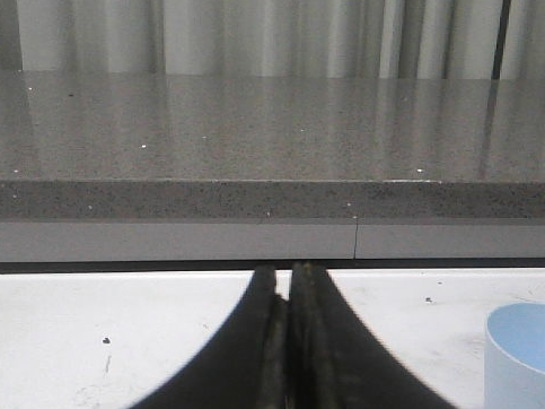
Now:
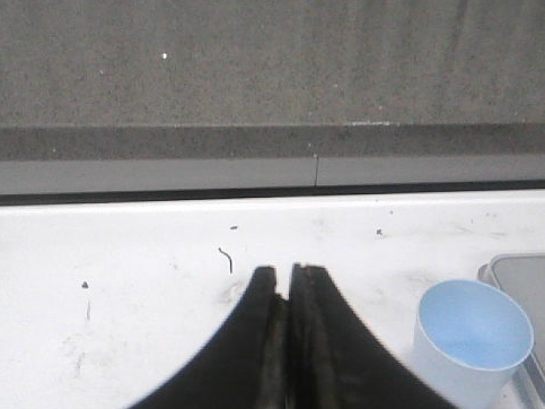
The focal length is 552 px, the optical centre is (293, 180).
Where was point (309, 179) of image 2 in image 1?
[348, 250]
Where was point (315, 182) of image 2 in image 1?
[354, 254]
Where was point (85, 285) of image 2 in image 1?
[106, 340]
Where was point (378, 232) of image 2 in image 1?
[427, 299]
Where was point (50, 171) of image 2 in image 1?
[82, 232]
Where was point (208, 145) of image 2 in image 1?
[244, 203]
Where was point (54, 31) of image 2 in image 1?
[100, 122]
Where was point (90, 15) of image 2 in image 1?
[135, 113]
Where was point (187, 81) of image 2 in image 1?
[225, 153]
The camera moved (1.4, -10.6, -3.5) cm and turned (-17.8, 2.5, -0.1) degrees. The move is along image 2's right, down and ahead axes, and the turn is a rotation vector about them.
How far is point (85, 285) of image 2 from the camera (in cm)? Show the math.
In image 1: (106, 340)
Lens distortion: small
Without the rotation = (106, 340) rotated by (17.8, -2.5, 0.1) degrees = (86, 165)
Disparity in y = 165 - 285 = -120 px
Pixels from centre = 165 - 180 = -15 px
Depth = (focal length * move down - pixels from centre * move ahead) / disparity = (552 * (-10.6) - (-15) * (-3.5)) / (-120) = (-5851.2 - 52.5) / (-120) = -5903.7 / (-120) = 49.2 cm
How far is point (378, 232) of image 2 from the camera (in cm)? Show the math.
In image 1: (427, 299)
Lens distortion: small
Without the rotation = (427, 299) rotated by (17.8, -2.5, 0.1) degrees = (399, 125)
Disparity in y = 125 - 232 = -107 px
Pixels from centre = 125 - 180 = -55 px
Depth = (focal length * move down - pixels from centre * move ahead) / disparity = (552 * (-10.6) - (-55) * (-3.5)) / (-107) = (-5851.2 - 192.5) / (-107) = -6043.7 / (-107) = 56.5 cm
